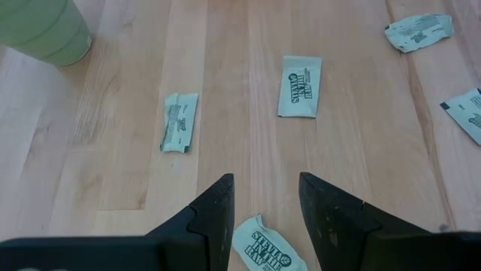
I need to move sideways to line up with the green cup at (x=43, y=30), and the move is 20.4 cm left.
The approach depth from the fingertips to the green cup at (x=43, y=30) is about 15.8 cm.
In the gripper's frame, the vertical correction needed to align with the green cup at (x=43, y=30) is 7.4 cm up.
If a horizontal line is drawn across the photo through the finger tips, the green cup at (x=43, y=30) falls above it.
